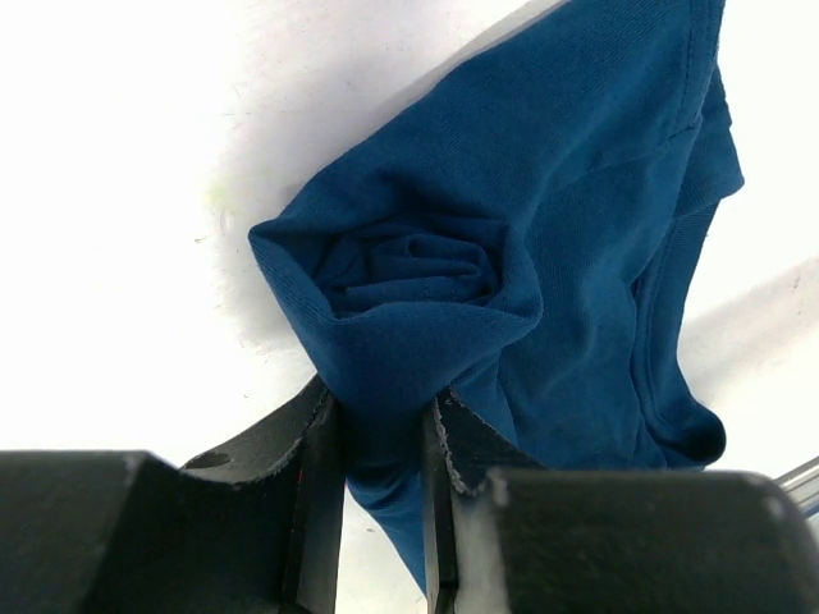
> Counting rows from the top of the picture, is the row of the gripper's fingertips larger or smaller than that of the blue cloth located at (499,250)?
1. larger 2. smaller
1.
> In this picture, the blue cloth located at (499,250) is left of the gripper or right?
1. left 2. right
2.
